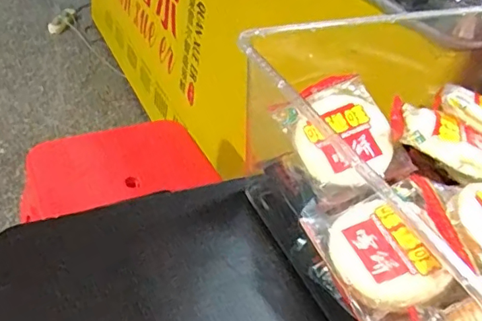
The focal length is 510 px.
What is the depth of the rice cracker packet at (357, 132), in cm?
40.8
